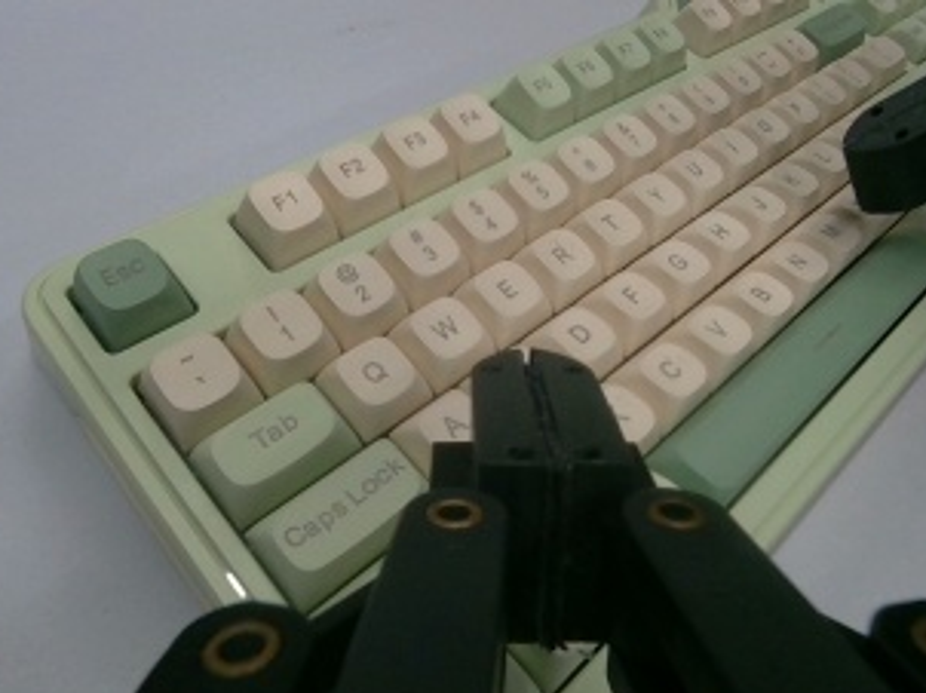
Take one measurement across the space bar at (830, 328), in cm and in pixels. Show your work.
Physical size ≈ 1.7 cm
Opposite edges: (809, 307), (859, 356)
Apparent size = √((859 − 809)² + (356 − 307)²) = 70 px
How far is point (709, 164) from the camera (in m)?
0.19
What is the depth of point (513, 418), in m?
0.09
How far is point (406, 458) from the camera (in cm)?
12.9
